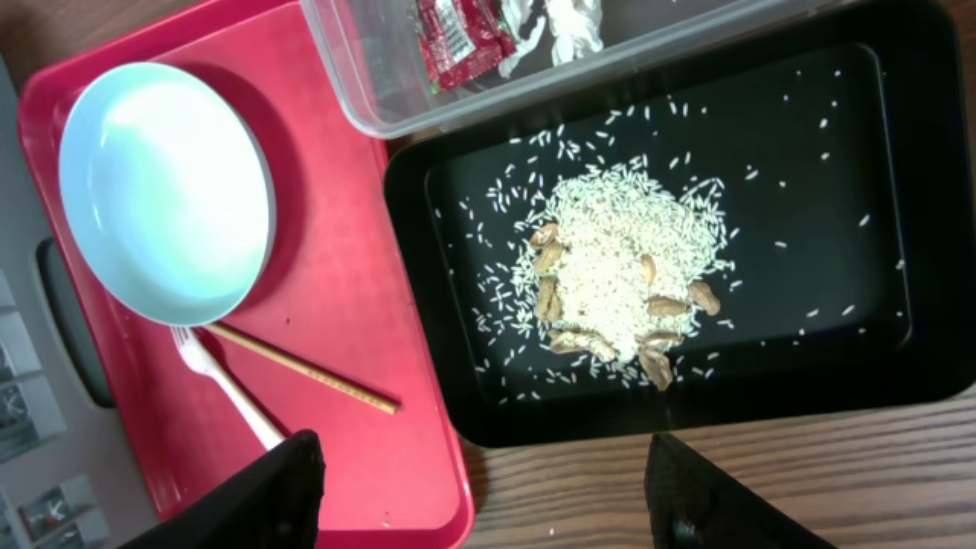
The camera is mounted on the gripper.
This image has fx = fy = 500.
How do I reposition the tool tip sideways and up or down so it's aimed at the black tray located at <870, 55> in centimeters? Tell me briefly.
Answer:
About 18.9 cm to the right and 6.9 cm up.
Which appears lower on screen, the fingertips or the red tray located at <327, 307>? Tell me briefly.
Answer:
In the photo, the fingertips appear lower than the red tray located at <327, 307>.
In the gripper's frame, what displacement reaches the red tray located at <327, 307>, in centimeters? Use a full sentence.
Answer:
It's 11.4 cm to the left, 9.8 cm down and 24.0 cm forward.
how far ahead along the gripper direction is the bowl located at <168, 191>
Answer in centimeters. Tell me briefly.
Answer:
Approximately 28.2 cm.
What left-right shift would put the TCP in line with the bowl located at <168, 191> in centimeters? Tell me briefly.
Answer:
Estimate: 23.5 cm to the left.
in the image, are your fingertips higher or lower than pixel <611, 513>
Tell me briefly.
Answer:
The fingertips are higher in the image.
